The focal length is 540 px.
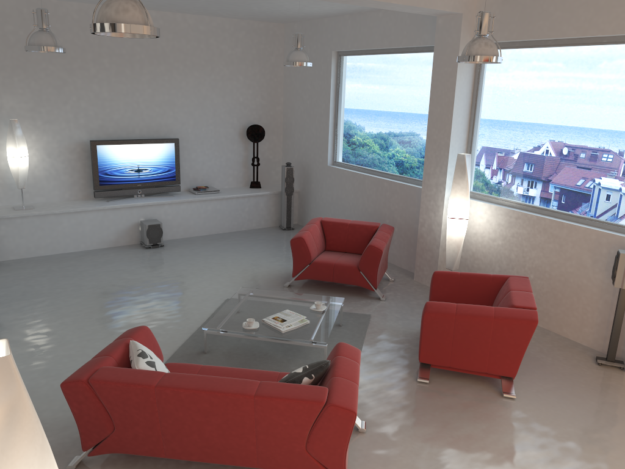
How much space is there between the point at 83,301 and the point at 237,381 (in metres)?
3.63

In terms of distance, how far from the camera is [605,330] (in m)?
5.33

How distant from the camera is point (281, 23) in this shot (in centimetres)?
951

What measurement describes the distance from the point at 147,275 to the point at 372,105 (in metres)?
4.03

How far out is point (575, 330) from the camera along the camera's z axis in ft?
18.3

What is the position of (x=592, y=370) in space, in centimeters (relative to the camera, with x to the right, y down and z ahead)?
(260, 127, 502)

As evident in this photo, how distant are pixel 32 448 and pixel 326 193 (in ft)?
25.6

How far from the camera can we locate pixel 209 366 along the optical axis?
4085 millimetres

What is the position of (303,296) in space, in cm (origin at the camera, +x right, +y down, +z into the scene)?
(-9, 66, 578)

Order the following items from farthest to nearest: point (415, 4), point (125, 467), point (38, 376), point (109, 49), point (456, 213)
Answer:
1. point (109, 49)
2. point (456, 213)
3. point (415, 4)
4. point (38, 376)
5. point (125, 467)

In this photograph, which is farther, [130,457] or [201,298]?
[201,298]

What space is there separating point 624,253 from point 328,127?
508 centimetres

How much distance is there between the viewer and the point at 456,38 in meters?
6.19

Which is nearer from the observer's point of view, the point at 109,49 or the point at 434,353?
the point at 434,353

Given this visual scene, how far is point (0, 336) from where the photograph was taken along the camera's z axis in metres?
5.30

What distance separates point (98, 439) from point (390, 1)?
4722mm

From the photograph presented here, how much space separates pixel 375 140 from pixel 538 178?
2796 millimetres

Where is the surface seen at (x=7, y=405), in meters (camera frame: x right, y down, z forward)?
(-0.78, 0.44, 1.39)

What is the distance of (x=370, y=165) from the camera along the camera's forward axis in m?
8.25

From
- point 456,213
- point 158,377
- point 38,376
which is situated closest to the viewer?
point 158,377

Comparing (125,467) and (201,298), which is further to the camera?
(201,298)

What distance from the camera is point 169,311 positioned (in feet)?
19.7

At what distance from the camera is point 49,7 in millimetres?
7557
